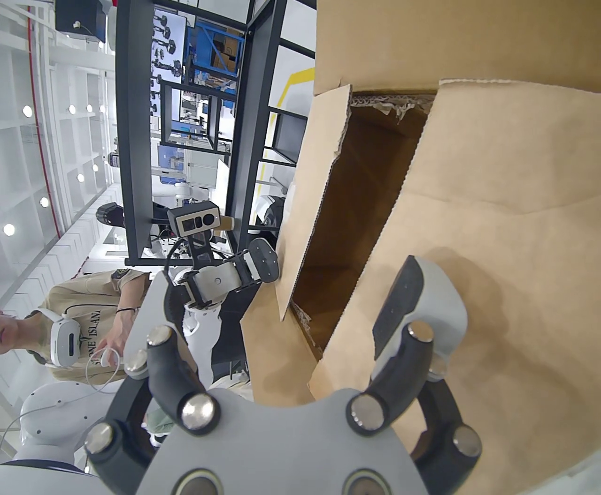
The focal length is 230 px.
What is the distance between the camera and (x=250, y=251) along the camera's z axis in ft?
1.016

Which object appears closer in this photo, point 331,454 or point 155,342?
point 331,454

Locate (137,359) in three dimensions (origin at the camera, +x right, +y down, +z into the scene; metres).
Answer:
(-0.051, 0.037, 0.076)

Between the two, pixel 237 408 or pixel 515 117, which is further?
pixel 515 117

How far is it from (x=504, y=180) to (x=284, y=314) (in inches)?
9.67

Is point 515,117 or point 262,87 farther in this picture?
point 262,87

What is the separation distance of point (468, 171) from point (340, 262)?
25.2 cm

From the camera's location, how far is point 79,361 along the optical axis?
69.5 centimetres

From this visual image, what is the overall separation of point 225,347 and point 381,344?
80.6 centimetres

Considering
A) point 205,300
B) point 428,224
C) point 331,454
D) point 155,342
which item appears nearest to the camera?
point 331,454

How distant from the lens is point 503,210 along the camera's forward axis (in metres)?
0.092

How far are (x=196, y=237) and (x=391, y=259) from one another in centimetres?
26.8

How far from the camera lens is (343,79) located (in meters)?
0.183

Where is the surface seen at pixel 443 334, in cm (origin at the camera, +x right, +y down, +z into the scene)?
(5.3, 2.9, 7.6)

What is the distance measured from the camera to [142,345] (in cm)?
7.9

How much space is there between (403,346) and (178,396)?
0.068m

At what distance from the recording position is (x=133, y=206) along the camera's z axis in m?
0.595

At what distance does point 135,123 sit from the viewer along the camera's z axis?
1.898 ft

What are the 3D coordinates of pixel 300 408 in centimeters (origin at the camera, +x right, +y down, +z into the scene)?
(0.3, 4.3, 6.1)

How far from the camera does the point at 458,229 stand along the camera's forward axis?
10.9cm

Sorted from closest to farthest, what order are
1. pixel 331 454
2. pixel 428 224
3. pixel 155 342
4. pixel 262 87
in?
pixel 331 454, pixel 155 342, pixel 428 224, pixel 262 87

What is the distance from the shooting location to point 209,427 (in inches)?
2.13

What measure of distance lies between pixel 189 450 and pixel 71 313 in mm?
987
